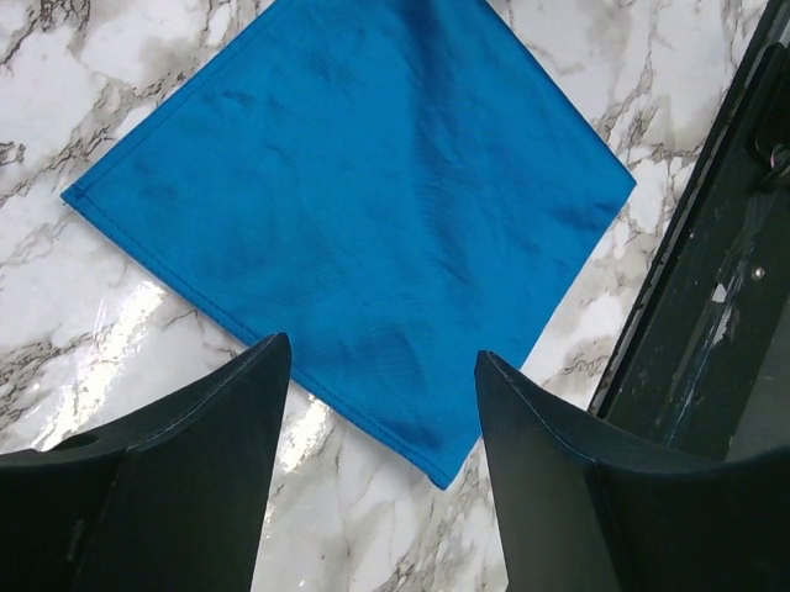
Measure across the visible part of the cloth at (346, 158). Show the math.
True size ≈ 24.1 cm
Endpoints: (215, 59), (551, 313)
Size in pixels = √((551 - 215)² + (313 - 59)²) = 421 px
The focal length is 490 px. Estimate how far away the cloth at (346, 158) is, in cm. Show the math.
Distance = focal length × true size / size in pixels = 490 × 24.1 / 421 = 28.0 cm
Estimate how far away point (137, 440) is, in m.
0.077
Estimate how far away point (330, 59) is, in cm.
26.4
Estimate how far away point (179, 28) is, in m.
0.239
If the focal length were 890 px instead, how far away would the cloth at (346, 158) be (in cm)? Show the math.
Distance = focal length × true size / size in pixels = 890 × 24.1 / 421 = 50.9 cm
